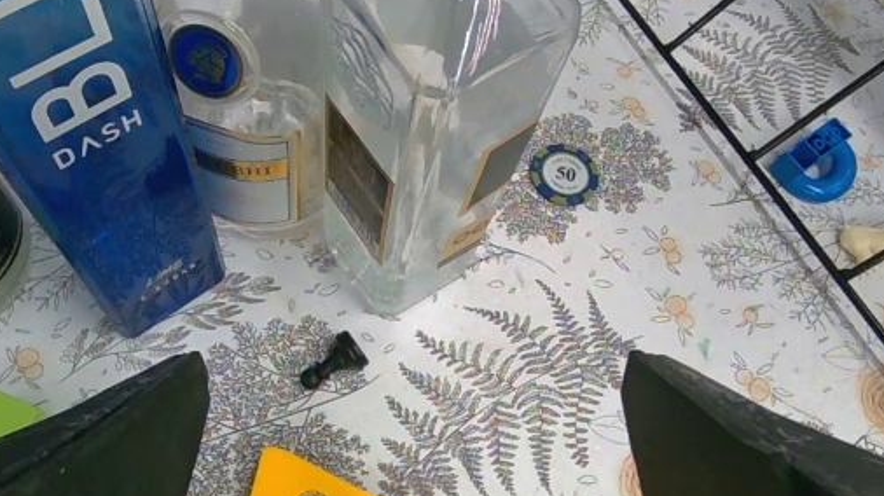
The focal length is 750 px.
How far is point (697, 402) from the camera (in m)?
0.112
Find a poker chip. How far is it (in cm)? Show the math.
Location: (561, 170)
Endpoints: (530, 174), (598, 174)
Span in the image = 598 - 530 = 68 px
Actual span ~ 4.0 cm
Distance = focal length * actual span / span in the image = 750 * 4.0 / 68 = 44.1 cm
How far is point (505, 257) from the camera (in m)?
0.407
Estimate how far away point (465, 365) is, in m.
0.380
